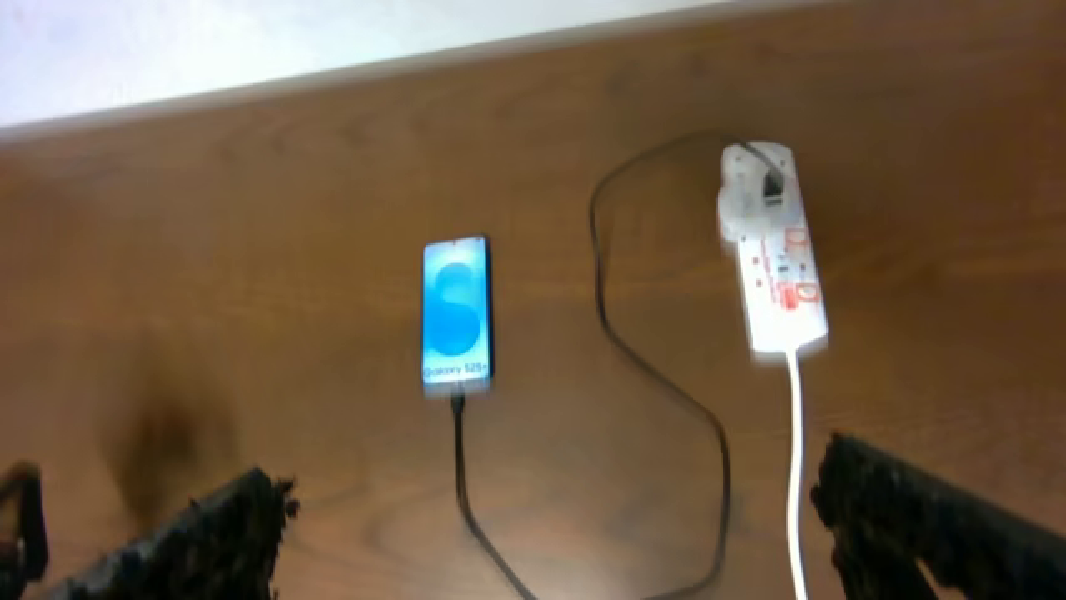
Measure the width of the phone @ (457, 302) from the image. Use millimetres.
72 millimetres

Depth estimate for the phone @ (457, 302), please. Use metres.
0.567 metres

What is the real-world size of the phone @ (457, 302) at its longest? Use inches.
6.4 inches

